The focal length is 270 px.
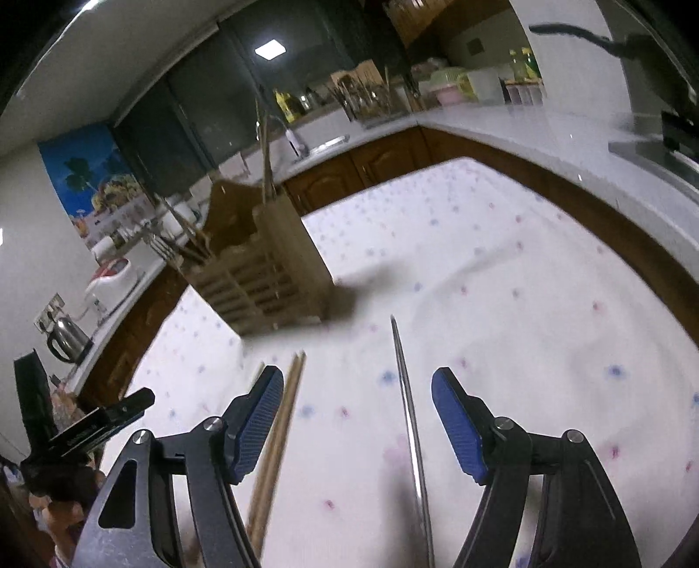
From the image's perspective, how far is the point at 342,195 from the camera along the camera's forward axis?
1.276 meters

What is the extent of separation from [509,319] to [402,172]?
3.917 ft

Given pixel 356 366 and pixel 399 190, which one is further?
pixel 399 190

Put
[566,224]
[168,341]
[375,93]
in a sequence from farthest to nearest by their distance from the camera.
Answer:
[375,93]
[168,341]
[566,224]

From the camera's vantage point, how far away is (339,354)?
0.807 feet

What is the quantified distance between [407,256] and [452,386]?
0.234 metres

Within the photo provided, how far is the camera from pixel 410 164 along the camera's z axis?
116.5 centimetres

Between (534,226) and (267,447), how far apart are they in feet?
1.151

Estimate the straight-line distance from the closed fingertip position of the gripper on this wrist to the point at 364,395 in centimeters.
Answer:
8.2

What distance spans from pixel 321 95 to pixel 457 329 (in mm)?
1866

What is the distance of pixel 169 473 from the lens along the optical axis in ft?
0.199

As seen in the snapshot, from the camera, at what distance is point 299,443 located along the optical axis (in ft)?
0.622

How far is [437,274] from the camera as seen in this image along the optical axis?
266 mm

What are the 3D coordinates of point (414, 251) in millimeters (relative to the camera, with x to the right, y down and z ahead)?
(71, -58, 315)

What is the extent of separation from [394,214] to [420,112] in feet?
4.209

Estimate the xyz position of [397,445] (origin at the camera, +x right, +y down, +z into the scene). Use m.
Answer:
(0.028, 0.097, 0.159)

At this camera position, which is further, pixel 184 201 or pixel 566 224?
pixel 184 201

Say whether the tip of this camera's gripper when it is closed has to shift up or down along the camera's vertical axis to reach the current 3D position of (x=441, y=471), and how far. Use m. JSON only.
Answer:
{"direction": "down", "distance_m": 0.068}

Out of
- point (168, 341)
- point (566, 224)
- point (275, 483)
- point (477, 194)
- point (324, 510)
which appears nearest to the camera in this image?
point (324, 510)

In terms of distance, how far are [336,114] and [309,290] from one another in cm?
165.0

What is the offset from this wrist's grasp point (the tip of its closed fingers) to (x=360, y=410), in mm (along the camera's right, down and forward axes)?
(3, 48, 63)

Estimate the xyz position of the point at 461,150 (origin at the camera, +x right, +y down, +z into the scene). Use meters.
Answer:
(0.315, -0.442, 0.661)

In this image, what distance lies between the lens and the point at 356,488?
146 millimetres

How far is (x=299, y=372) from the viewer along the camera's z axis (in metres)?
0.249

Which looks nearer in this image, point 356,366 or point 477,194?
point 356,366

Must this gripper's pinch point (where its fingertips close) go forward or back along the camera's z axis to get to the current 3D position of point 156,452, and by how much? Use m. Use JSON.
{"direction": "back", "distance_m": 0.068}

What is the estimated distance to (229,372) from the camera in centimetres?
29.7
